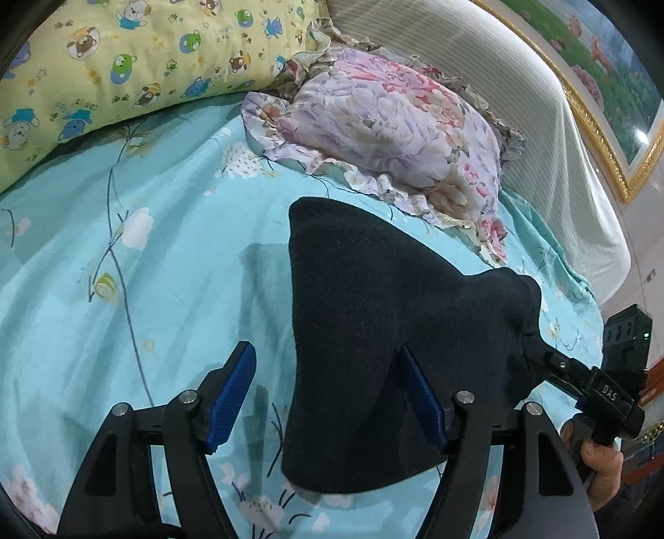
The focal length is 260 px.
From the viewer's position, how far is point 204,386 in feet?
0.25

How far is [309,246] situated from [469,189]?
316 millimetres

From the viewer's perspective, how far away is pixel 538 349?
15.8cm

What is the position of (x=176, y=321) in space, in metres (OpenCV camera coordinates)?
(-0.090, 0.026, 0.133)

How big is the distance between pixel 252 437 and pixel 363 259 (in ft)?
0.38

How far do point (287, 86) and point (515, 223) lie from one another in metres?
0.51

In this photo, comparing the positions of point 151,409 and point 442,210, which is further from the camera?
point 442,210

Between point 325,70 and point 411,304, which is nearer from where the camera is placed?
point 411,304

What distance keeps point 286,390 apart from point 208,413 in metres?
0.09

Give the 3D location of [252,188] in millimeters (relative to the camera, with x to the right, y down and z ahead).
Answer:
(-68, -83, 218)

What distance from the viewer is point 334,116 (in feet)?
0.88

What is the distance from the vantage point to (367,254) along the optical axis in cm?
12.9

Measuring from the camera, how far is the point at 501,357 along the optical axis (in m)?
0.15

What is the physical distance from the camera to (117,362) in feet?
0.33

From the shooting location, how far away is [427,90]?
0.29 m

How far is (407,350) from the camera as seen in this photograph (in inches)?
4.14

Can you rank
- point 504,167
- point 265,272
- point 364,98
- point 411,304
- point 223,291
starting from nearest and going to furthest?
point 411,304, point 223,291, point 265,272, point 364,98, point 504,167
